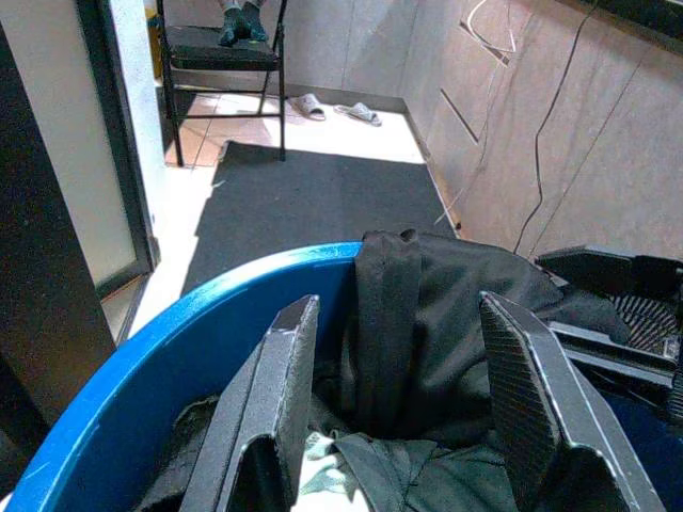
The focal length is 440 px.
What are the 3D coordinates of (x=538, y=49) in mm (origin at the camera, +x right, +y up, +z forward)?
(491, 523, 1094)

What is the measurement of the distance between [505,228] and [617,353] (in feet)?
3.424

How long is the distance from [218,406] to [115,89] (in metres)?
0.950

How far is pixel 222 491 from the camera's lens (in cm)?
6.3

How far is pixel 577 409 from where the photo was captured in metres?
0.071

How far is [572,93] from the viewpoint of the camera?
37.63 inches

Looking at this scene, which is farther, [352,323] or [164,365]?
[352,323]

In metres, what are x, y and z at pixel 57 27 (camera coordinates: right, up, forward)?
(-0.465, 0.372, 0.707)

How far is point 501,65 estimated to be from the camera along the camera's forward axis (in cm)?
125.8

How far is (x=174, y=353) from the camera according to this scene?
0.187 meters

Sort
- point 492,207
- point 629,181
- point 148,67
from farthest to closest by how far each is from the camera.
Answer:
point 492,207
point 148,67
point 629,181

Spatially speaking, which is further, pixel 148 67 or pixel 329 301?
pixel 148 67

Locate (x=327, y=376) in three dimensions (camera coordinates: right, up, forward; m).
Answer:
(-0.010, -0.072, 0.262)

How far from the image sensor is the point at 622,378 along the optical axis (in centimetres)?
17.4

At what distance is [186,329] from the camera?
0.621 feet

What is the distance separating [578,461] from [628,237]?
0.846 meters

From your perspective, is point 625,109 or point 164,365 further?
point 625,109

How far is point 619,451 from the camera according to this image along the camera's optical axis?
6.5 cm

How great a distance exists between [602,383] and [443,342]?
0.242ft

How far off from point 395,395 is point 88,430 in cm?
14.7

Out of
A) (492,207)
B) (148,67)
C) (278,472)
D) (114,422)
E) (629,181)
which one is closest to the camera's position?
(278,472)

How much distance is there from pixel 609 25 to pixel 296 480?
107.7cm

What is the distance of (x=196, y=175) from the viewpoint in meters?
1.462
